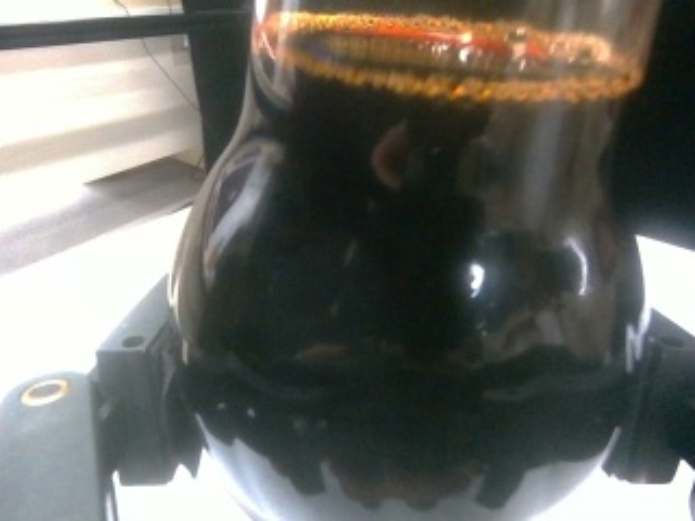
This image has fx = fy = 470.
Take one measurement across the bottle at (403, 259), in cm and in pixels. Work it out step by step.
True size ≈ 6.9 cm
Edges: (177, 259), (637, 259)
Size in the image = 637 − 177 = 460 px
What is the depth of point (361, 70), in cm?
5.4
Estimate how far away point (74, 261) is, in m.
0.374
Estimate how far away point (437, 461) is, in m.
0.064
